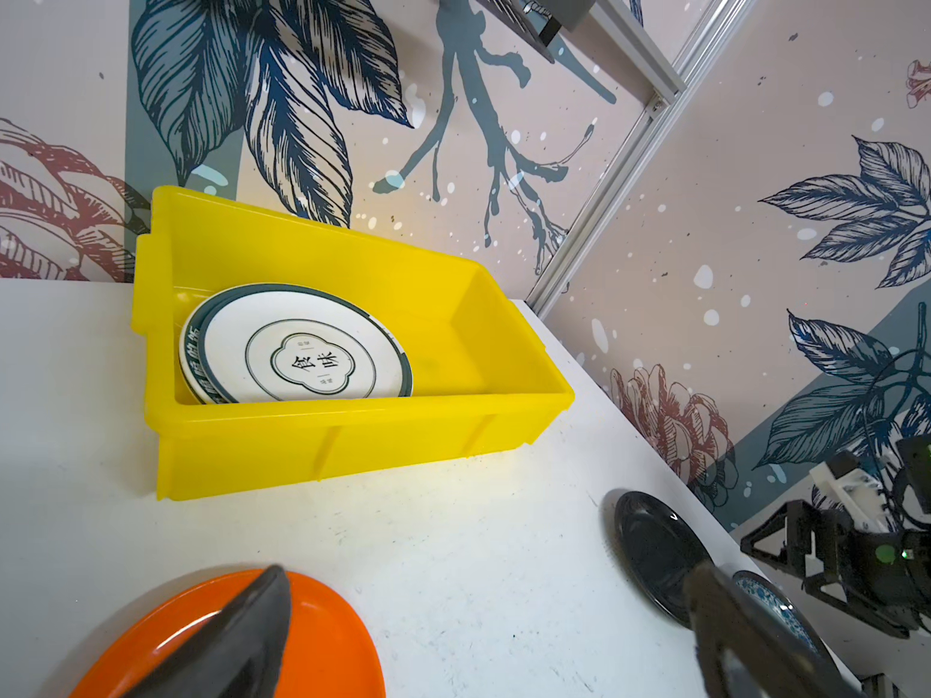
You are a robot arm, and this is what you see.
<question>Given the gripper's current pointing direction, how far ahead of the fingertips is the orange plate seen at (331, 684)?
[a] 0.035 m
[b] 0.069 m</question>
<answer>b</answer>
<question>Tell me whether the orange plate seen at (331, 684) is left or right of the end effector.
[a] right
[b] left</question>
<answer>b</answer>
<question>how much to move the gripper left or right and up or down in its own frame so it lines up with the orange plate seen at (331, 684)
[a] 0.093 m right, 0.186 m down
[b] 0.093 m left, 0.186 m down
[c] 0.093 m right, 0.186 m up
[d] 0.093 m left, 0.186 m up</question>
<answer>b</answer>
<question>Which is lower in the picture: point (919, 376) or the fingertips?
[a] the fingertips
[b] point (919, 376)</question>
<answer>a</answer>
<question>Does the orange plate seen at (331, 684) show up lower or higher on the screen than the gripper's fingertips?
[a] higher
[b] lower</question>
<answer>b</answer>
